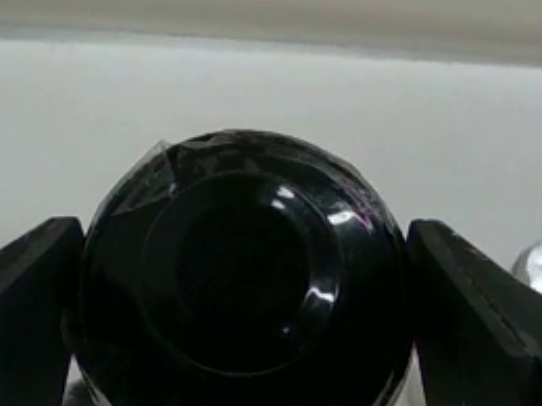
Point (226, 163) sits 13 cm from the camera.
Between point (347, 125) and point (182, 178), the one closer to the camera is point (182, 178).
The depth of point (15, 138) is 56 cm.
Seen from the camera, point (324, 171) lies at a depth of 14 cm.
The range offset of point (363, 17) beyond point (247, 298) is 57 cm.
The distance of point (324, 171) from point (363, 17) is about 58 cm.
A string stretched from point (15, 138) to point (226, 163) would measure 46 cm.
